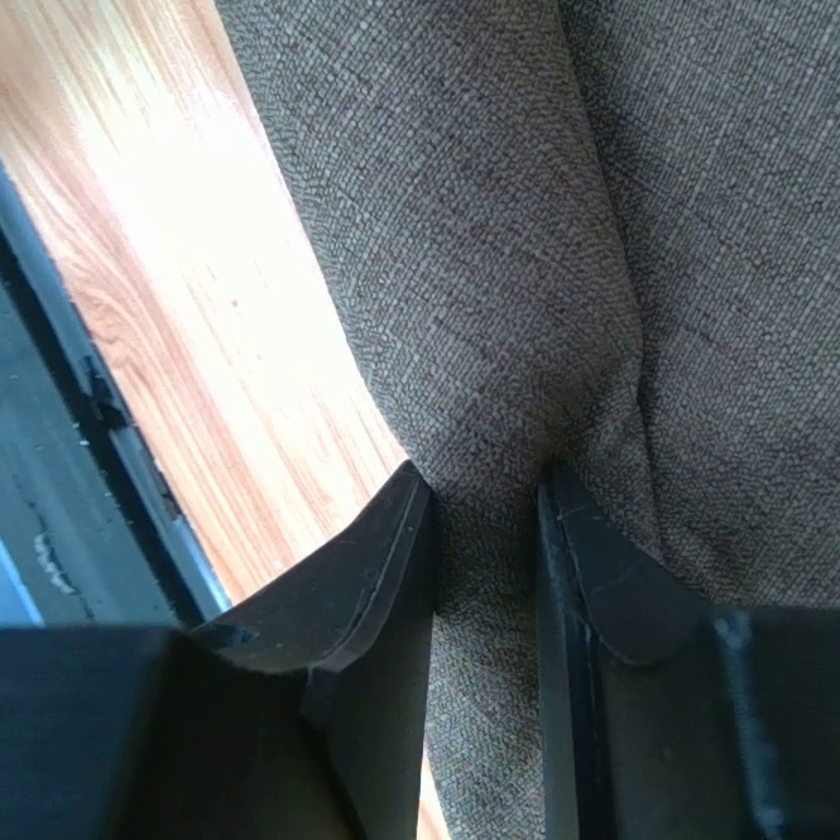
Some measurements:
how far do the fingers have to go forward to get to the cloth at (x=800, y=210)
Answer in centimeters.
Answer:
1.3 cm
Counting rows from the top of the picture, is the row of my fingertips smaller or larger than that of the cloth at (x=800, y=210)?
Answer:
Larger
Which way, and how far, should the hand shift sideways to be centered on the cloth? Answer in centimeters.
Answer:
Right by 4.7 cm
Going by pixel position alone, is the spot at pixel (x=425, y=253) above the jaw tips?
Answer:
Yes
